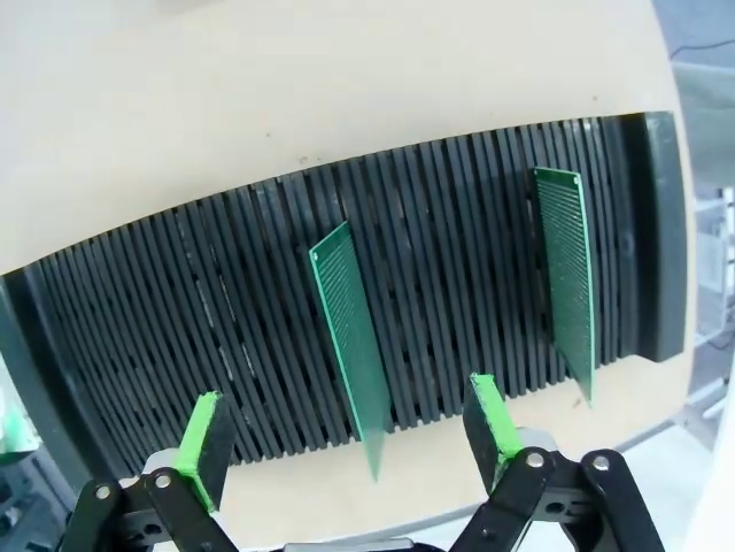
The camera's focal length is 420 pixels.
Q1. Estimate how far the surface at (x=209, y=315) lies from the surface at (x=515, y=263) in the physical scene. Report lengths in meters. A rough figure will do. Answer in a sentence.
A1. The estimated distance from the surface at (x=209, y=315) to the surface at (x=515, y=263) is 0.19 meters.

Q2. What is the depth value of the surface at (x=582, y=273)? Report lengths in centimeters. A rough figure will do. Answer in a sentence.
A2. Relative to the camera, the surface at (x=582, y=273) sits at a depth of 18 centimeters.

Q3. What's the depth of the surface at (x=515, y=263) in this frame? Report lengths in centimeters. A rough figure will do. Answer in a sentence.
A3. The surface at (x=515, y=263) appears at a camera distance of 25 centimeters.

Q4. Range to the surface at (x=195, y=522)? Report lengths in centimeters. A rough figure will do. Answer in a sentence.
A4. The range from the camera to the surface at (x=195, y=522) is 7 centimeters.

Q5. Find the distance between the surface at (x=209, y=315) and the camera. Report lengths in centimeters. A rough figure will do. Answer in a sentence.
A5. The camera is separated from the surface at (x=209, y=315) by 24 centimeters.

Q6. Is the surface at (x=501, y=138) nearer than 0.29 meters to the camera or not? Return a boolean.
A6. true

